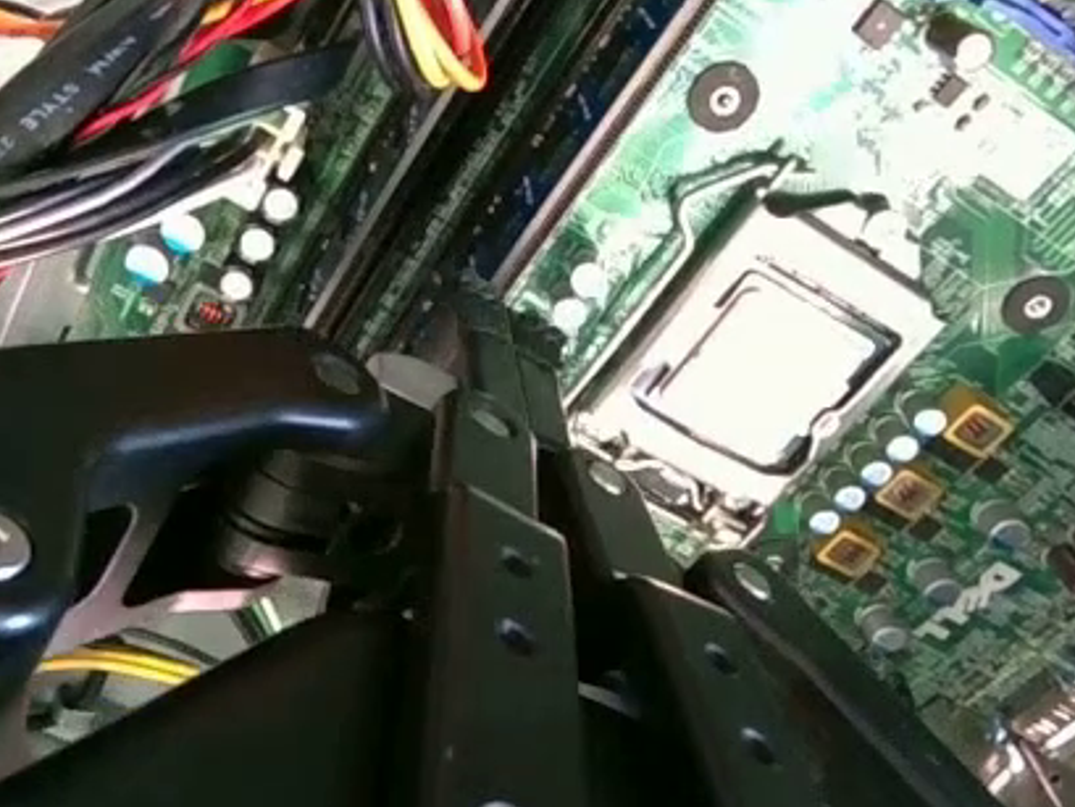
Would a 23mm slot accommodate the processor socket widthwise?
no

